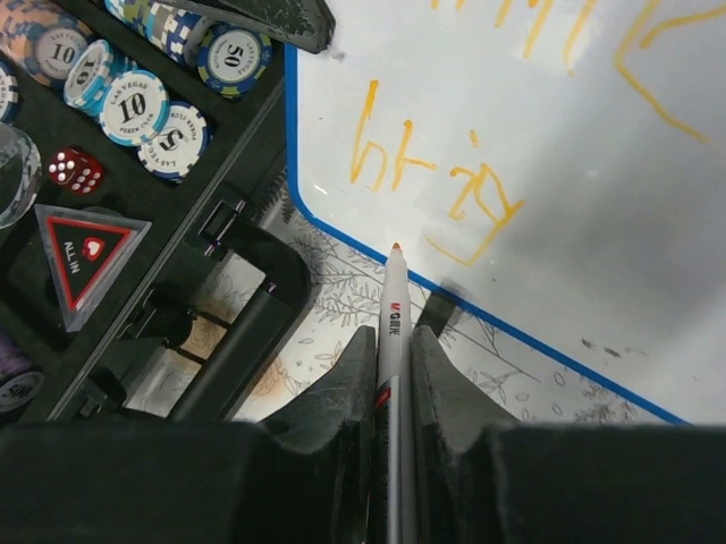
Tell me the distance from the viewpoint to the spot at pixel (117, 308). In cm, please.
25.1cm
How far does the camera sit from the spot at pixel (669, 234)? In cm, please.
14.5cm
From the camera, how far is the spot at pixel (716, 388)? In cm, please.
17.4cm
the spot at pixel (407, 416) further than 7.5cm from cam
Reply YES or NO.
YES
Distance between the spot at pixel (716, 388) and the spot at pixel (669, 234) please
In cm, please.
7.4cm
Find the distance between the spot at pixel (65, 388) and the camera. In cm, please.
25.5cm
